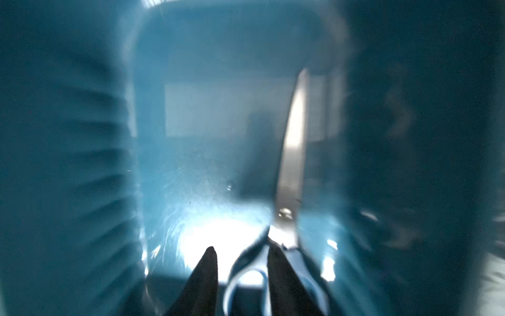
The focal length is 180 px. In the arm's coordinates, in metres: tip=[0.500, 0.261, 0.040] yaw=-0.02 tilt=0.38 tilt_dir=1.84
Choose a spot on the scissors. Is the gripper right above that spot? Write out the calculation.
Scissors: pixel (283, 232)
Going straight down, the gripper lands at: (250, 232)
Offset right in the image ≈ 0.022 m
Offset up in the image ≈ 0.001 m
Image right, in the arm's axes = (cos(yaw), sin(yaw)) = (cos(-0.02), sin(-0.02)) = (1.000, -0.020)
Image up, in the arm's axes = (-sin(yaw), cos(yaw)) = (0.020, 1.000)
Move = offset right · image right + offset up · image up = 0.022 · (1.000, -0.020) + 0.001 · (0.020, 1.000) = (0.022, 0.001) m
Target = tip + move = (0.500, 0.261) + (0.022, 0.001) = (0.522, 0.262) m
Distance to move = √(0.022² + 0.001²) = 0.022 m
Lined up (within 0.02 m)? 0.022 ≥ 0.02, so no
